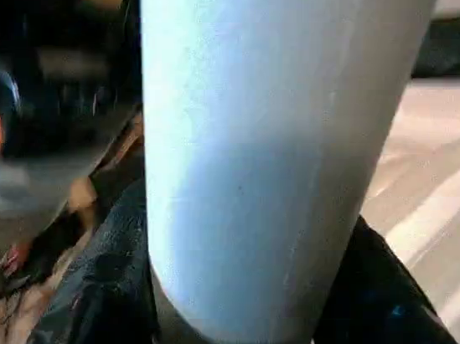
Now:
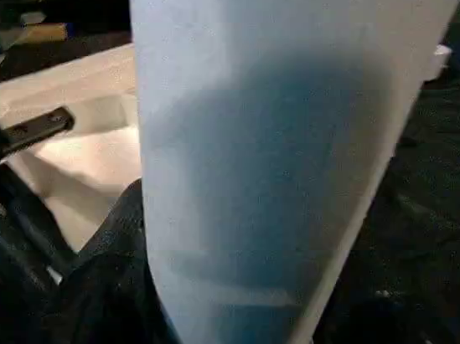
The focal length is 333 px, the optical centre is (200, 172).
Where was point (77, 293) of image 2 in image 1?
on the gripper
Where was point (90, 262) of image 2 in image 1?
on the gripper
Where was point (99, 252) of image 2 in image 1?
on the gripper
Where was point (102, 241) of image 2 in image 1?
on the gripper
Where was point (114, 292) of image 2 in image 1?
on the gripper
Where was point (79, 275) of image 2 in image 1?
on the gripper
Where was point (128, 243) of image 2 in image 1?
on the gripper
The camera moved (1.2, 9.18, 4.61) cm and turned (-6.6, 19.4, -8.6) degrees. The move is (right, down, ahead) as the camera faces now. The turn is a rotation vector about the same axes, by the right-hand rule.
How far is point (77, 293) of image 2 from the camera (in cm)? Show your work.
In image 1: it moves with the camera, so can't triangulate
Depth by eye ≈ 6.1 cm
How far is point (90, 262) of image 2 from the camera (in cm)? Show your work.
In image 1: it moves with the camera, so can't triangulate
Depth by eye ≈ 6.7 cm
